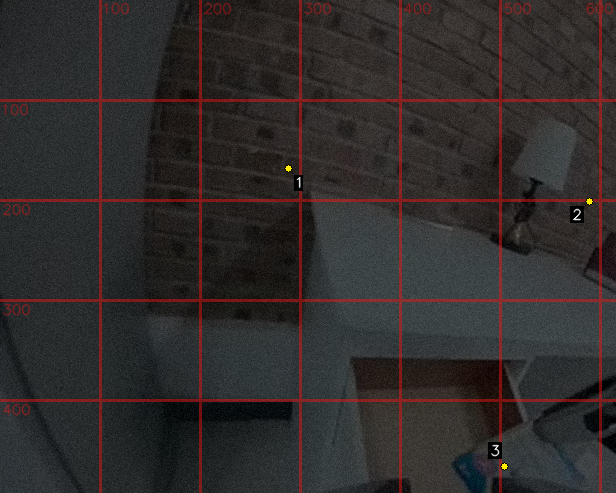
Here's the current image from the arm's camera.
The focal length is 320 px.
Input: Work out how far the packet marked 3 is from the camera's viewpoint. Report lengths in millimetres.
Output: 210
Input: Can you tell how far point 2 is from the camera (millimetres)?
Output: 884
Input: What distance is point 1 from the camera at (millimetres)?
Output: 826
